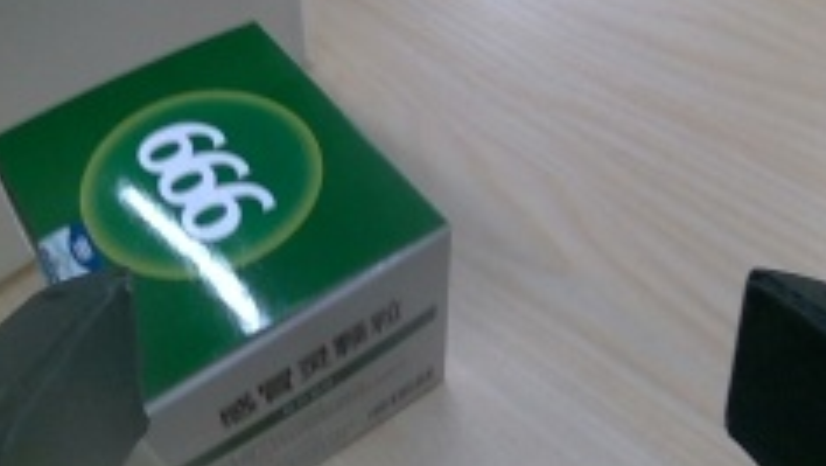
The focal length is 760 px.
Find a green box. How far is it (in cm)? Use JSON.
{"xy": [201, 176], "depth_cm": 16.7}
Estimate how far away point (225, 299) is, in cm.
14.9
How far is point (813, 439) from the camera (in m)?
0.083
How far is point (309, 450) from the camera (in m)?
0.193
